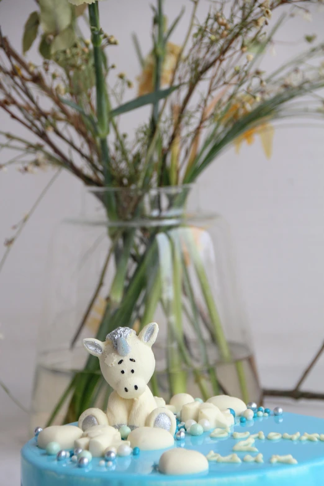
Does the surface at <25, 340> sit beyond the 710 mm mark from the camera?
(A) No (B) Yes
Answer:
(B) Yes
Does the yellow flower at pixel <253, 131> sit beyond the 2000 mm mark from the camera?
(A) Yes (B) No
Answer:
(B) No
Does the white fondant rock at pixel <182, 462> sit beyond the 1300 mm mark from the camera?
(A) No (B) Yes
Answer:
(A) No
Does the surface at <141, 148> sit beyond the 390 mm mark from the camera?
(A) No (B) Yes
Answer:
(B) Yes
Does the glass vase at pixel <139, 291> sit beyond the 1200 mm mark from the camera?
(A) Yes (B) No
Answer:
(B) No
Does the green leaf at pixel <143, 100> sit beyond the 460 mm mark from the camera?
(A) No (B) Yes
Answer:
(B) Yes
